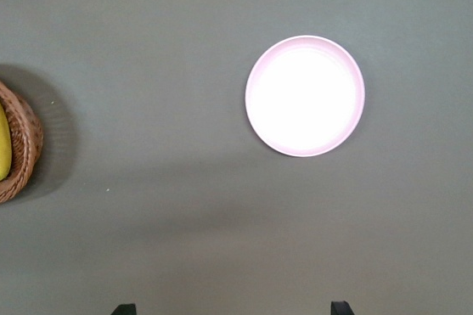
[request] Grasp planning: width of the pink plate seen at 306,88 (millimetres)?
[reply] 197 mm
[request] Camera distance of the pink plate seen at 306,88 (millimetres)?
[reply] 555 mm
